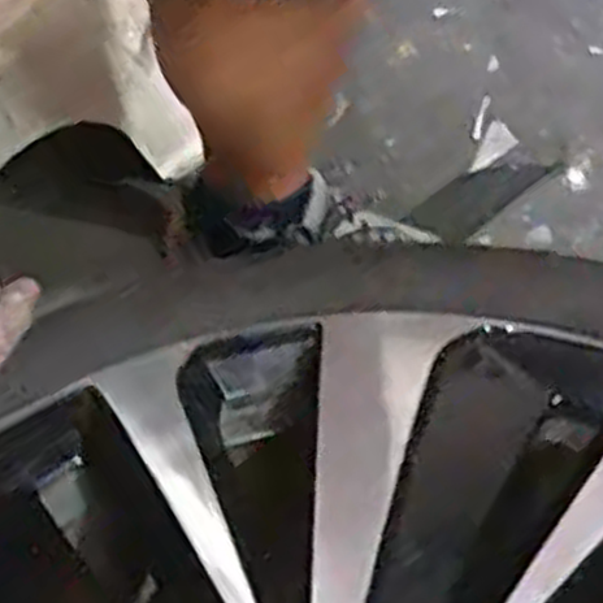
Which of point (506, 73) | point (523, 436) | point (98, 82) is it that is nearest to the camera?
point (523, 436)

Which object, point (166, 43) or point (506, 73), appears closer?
point (166, 43)

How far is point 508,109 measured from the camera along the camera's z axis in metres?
0.905

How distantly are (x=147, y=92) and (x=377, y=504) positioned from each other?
457mm

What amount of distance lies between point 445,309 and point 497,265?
5.9cm

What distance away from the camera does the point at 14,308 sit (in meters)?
0.421

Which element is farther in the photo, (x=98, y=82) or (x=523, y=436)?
(x=98, y=82)

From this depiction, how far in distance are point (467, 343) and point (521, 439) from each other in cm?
5.9

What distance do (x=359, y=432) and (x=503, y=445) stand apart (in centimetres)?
7.4

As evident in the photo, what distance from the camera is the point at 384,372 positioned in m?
0.532

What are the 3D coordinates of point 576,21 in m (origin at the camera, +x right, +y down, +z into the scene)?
(0.271, -0.276, 0.951)

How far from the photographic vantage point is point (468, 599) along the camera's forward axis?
1.518ft

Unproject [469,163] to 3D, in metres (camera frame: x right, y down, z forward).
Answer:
(0.151, -0.124, 0.880)

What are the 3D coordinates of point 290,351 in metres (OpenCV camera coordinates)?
(-0.006, 0.026, 0.551)

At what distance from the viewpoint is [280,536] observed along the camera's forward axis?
0.457 meters

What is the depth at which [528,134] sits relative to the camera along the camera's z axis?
2.918ft

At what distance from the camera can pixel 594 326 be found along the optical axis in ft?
1.794

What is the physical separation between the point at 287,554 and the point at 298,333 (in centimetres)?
14.4

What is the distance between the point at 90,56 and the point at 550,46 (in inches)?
17.48

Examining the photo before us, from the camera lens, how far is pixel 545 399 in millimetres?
528

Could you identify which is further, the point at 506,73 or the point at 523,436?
the point at 506,73

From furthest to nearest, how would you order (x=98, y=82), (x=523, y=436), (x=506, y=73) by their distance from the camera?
(x=506, y=73)
(x=98, y=82)
(x=523, y=436)

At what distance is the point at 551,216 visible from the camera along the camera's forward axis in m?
0.847
